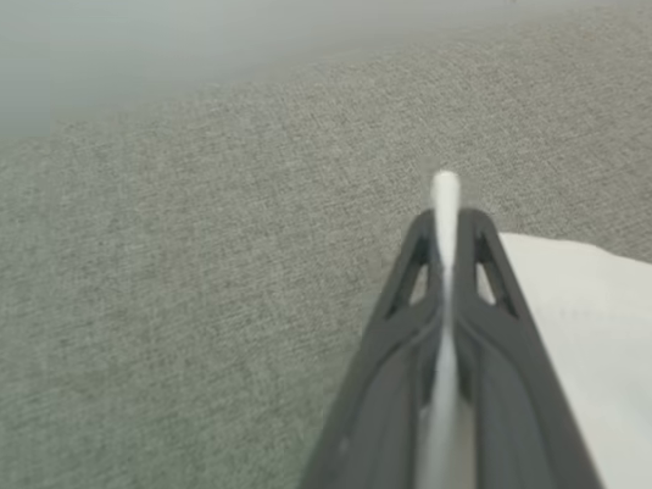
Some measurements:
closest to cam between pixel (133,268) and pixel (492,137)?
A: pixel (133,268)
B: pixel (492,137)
A
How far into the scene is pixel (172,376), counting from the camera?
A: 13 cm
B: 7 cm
A
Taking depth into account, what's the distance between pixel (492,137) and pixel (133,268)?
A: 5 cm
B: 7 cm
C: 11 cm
C
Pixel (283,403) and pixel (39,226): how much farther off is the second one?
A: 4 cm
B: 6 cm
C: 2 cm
A
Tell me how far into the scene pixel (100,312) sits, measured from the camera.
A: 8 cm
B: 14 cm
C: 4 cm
B
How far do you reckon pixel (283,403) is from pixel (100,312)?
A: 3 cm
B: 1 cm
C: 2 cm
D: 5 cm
D
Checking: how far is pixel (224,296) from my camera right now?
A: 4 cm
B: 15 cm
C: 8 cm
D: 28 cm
B
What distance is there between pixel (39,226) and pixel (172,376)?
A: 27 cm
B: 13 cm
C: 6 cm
C
